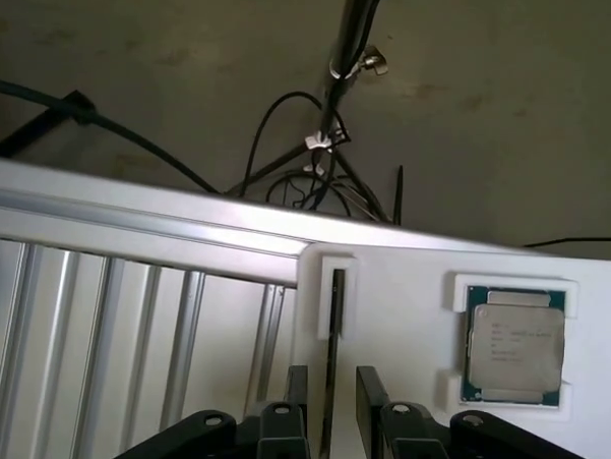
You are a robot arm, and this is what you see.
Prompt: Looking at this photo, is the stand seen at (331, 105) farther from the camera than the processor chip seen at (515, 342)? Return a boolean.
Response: true

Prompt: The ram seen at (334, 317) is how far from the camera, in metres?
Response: 0.167 m

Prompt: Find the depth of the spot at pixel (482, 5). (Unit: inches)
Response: 42.9 in

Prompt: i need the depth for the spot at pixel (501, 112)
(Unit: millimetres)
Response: 1072 mm

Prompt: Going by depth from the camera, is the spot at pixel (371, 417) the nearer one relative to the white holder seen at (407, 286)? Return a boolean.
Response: true

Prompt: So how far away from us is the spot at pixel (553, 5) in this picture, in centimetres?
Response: 109.9 cm

